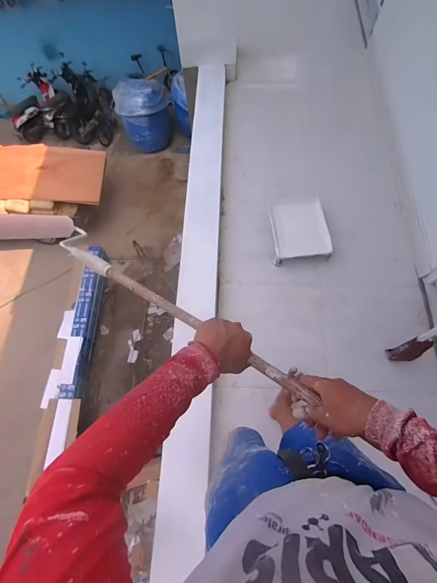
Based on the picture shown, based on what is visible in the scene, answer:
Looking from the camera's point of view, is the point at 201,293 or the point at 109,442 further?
the point at 201,293

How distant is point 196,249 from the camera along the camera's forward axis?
1.451m

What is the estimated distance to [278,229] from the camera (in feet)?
5.007

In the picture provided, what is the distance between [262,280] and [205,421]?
703mm

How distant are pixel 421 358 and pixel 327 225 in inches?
28.64

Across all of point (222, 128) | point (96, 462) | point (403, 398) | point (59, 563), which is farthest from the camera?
point (222, 128)

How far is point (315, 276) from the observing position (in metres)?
1.449

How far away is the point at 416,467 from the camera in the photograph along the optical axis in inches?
14.06

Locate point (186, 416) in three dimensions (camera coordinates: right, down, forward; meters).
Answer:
(-0.126, 0.498, 1.202)

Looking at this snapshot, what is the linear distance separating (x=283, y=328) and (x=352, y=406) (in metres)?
1.053

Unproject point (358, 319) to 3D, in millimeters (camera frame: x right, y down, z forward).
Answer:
(637, 129, 1377)

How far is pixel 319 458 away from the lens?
0.414 m

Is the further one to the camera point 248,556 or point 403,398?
point 403,398

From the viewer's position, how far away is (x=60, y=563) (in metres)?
0.219

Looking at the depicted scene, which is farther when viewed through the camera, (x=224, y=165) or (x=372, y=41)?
(x=372, y=41)

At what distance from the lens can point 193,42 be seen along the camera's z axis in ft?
6.309

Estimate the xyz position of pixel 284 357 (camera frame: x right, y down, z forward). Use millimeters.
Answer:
(314, 314, 1445)

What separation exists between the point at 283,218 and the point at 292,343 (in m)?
0.629

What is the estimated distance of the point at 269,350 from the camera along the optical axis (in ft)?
4.818

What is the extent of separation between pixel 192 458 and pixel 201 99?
1955 mm

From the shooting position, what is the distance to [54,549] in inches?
8.92

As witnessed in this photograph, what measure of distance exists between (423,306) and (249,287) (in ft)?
2.685

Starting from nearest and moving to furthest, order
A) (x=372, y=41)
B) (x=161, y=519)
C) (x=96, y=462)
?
(x=96, y=462)
(x=161, y=519)
(x=372, y=41)
